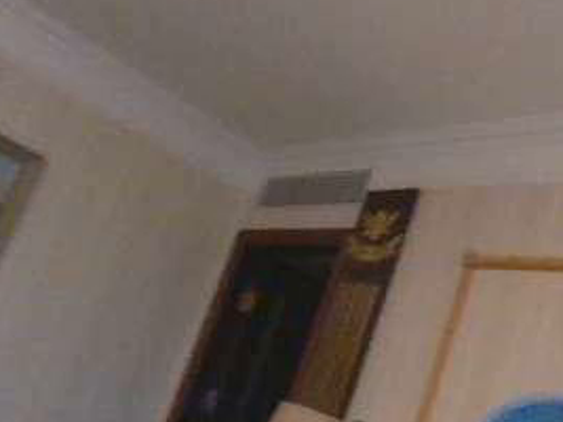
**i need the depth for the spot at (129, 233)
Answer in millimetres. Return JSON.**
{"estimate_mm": 3873}

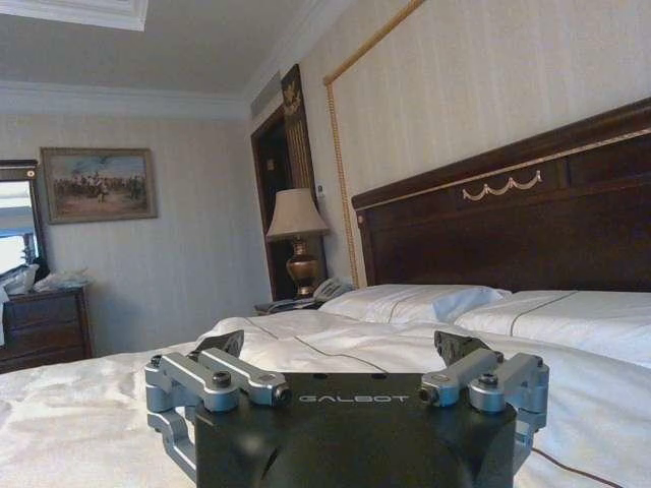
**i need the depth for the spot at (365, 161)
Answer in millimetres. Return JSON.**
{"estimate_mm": 2315}

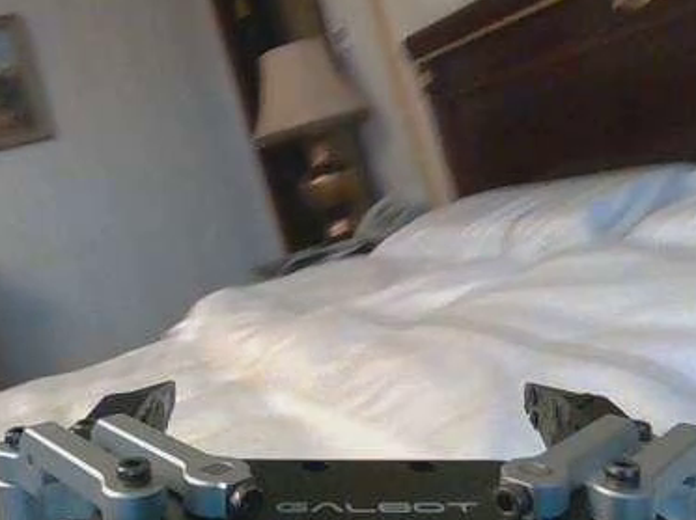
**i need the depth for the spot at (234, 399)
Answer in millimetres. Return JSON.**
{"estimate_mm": 1001}

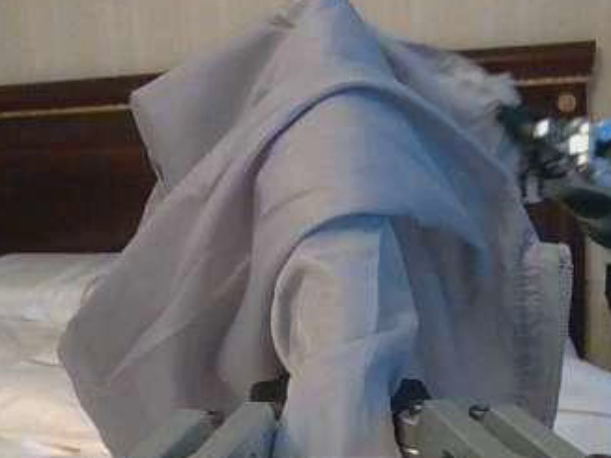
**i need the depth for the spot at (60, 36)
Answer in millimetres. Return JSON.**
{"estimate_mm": 2201}

